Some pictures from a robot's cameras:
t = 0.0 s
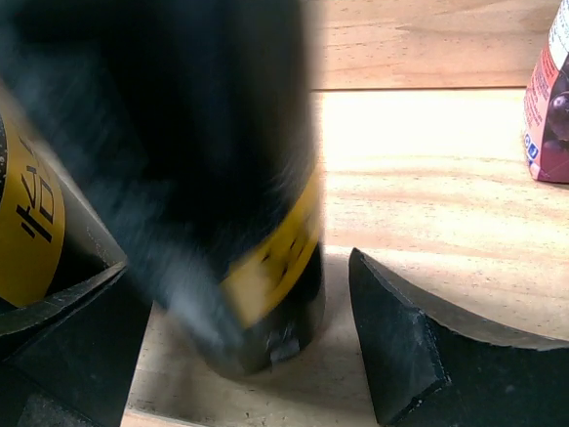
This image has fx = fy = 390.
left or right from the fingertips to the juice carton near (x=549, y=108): right
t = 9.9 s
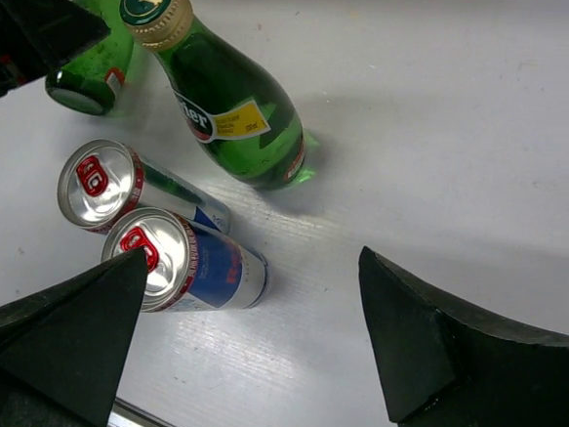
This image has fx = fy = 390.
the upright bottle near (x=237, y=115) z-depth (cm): 20.8
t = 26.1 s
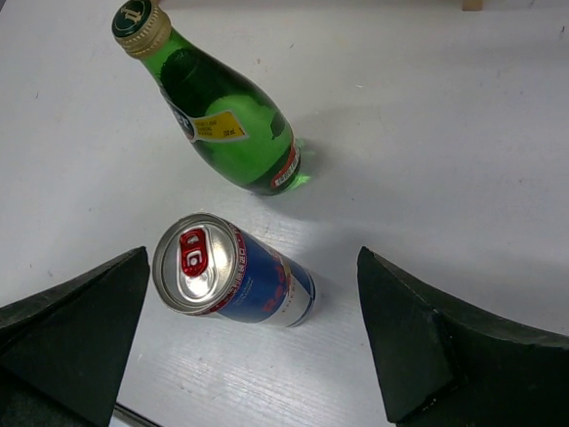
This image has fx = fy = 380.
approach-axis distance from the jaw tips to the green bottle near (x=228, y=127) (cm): 11.8
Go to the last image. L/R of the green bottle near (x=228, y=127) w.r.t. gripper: left
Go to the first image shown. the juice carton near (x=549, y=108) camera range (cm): 15.4
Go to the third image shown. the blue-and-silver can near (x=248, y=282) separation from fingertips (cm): 4.5
